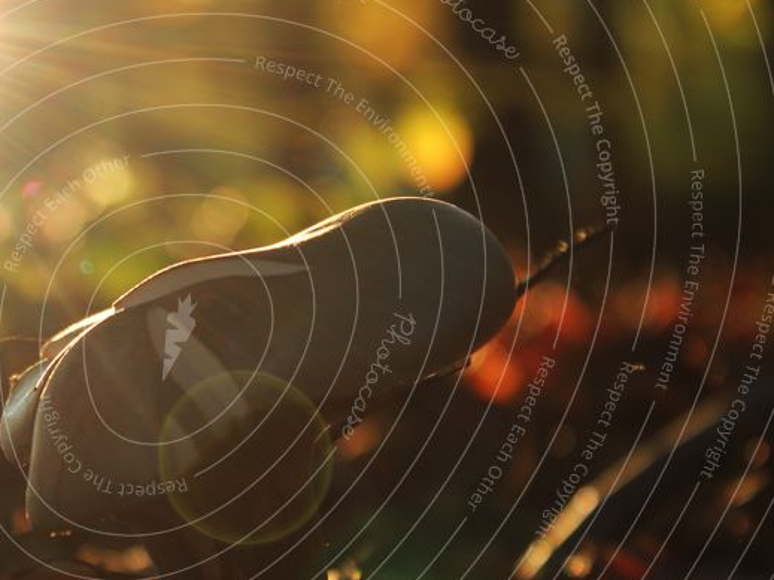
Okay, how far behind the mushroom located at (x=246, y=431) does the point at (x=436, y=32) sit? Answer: 4.5 inches farther.
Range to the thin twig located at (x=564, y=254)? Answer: Roughly 13.0 inches.
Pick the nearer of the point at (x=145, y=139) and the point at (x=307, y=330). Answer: The nearer one is the point at (x=307, y=330).
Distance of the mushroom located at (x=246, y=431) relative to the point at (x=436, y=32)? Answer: Roughly 5.6 inches in a straight line.
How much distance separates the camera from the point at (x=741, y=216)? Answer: Its depth is about 14.0 inches.
